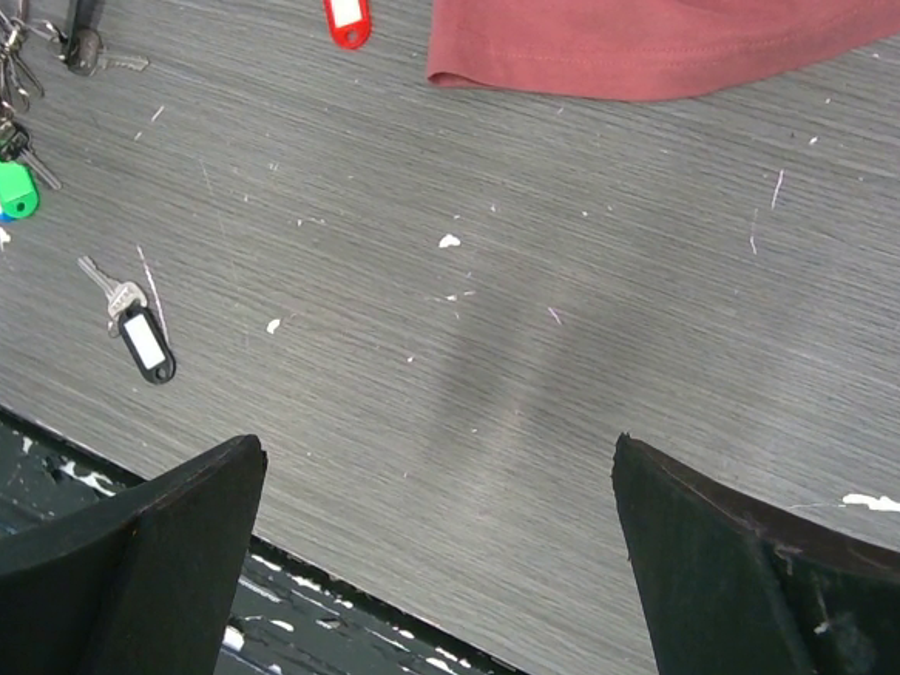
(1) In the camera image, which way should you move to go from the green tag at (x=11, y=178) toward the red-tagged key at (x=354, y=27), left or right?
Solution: right
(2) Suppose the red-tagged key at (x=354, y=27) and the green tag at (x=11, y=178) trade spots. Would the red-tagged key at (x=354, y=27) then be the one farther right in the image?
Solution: no
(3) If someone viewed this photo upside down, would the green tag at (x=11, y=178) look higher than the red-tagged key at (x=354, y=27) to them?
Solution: yes
